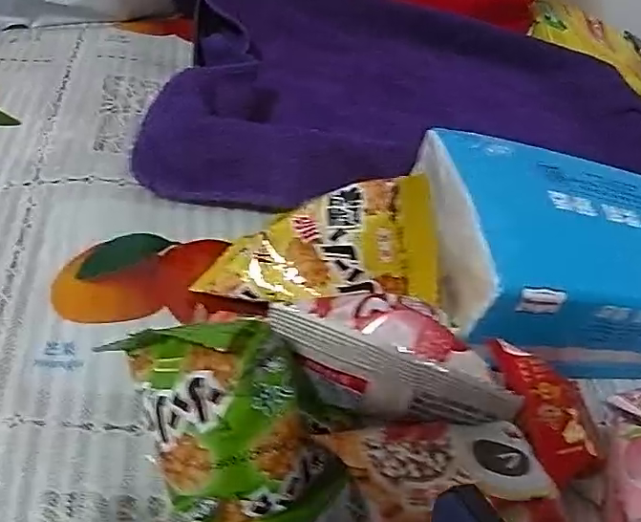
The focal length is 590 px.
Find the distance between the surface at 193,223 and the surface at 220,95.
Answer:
about 0.068 m
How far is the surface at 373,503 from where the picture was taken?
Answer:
about 0.132 m
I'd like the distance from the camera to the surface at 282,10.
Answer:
about 0.385 m
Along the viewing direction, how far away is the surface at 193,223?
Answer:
about 0.244 m
